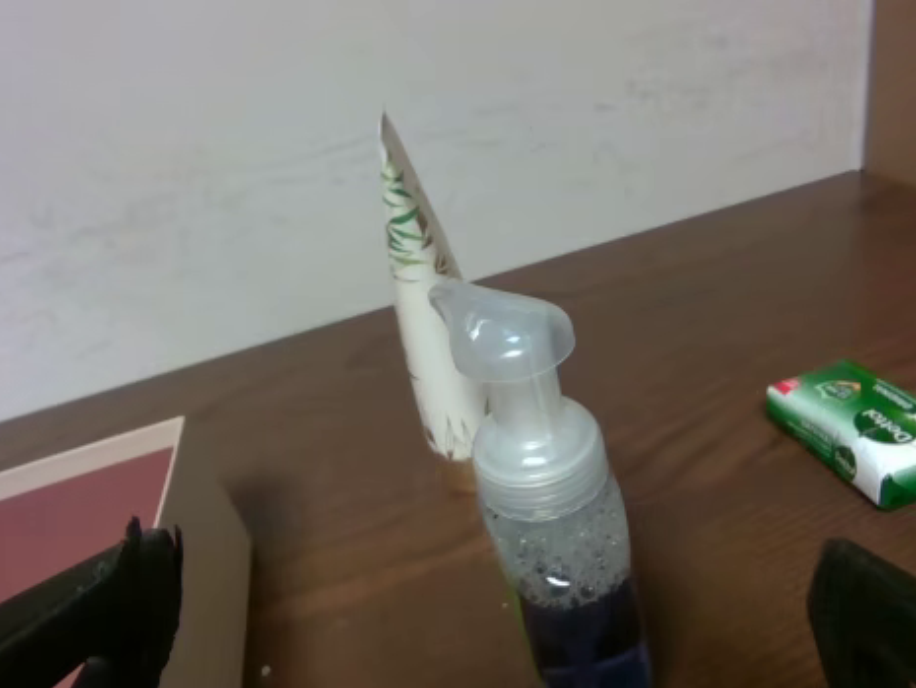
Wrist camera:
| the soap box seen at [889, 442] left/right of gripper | Right |
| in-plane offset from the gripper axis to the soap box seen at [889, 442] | 18.6 cm to the right, 9.2 cm down |
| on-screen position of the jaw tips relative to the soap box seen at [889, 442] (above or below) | Below |
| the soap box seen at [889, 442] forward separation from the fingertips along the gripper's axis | 18.4 cm |
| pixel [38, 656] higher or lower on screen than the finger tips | Lower |
